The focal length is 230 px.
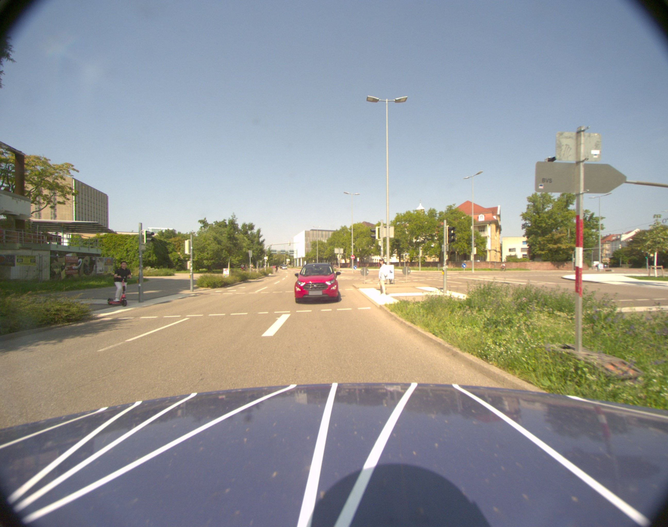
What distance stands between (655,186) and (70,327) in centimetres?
2476

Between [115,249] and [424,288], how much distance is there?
139 feet

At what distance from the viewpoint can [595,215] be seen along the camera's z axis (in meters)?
57.7

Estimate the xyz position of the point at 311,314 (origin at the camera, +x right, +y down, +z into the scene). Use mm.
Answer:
(-793, 1623, 7876)

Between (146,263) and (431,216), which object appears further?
(431,216)

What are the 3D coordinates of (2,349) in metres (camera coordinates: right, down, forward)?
(-7.39, 1.84, 5.21)

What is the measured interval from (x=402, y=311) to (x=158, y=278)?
92.4 ft

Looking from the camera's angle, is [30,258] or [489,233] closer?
[30,258]

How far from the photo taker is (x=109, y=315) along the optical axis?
845 centimetres

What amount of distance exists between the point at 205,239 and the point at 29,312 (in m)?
33.5

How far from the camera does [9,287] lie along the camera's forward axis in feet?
40.7

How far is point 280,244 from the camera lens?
42.1 metres

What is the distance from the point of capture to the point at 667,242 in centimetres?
2170

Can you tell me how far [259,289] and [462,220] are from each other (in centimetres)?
6440

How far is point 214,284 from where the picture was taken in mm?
16655

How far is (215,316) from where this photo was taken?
316 inches

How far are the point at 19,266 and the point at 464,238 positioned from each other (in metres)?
76.5

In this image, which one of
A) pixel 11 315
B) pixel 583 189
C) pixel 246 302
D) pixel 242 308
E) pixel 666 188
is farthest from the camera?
pixel 666 188

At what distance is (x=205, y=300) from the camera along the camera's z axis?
11956 millimetres

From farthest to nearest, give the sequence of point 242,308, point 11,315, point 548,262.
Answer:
point 548,262 > point 242,308 > point 11,315

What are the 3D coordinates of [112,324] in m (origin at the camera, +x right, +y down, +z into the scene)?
(-6.94, 1.81, 7.31)

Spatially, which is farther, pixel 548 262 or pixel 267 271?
pixel 548 262

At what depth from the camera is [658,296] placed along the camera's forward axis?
32.1 feet
